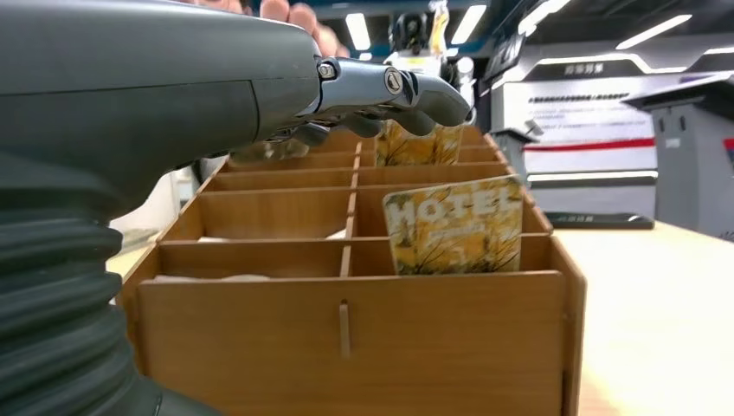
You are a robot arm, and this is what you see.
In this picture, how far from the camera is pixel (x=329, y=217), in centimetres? 22.2cm
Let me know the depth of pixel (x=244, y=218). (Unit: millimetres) 225mm
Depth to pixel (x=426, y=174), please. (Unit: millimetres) 232mm
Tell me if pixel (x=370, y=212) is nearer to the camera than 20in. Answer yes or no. yes
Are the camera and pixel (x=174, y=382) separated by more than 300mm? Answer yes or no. no
